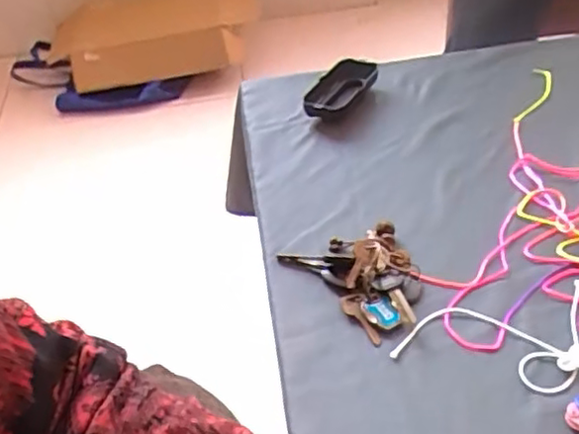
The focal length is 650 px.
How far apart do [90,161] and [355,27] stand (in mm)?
928

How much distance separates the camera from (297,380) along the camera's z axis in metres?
0.470

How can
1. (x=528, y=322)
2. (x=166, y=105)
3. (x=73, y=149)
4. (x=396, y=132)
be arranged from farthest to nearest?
(x=73, y=149) → (x=166, y=105) → (x=396, y=132) → (x=528, y=322)

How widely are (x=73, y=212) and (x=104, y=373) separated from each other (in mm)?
1759

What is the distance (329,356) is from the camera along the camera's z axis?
0.485 metres

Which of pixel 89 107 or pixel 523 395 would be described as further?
pixel 89 107

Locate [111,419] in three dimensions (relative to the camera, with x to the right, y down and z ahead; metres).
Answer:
(-0.087, 0.101, 0.323)

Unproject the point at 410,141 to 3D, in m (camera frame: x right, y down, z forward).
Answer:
(0.133, -0.082, 0.710)

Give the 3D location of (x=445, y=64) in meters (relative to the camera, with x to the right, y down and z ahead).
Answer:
(0.203, -0.195, 0.838)

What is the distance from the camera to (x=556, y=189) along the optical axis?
0.597 metres

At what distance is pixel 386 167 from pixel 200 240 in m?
1.334

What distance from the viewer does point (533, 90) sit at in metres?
0.775

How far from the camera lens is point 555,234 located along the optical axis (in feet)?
1.822

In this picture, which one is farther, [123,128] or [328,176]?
[123,128]

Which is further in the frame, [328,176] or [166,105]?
[166,105]

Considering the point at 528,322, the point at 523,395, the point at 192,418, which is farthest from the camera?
the point at 528,322

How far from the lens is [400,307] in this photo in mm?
504

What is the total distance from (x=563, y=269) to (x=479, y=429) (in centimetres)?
18.0

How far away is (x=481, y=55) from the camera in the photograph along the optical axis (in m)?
0.848

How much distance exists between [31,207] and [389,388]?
1.777 metres

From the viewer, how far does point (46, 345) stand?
0.329 meters

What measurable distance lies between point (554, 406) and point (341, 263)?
8.16 inches

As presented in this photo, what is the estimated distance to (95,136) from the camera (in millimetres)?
1900
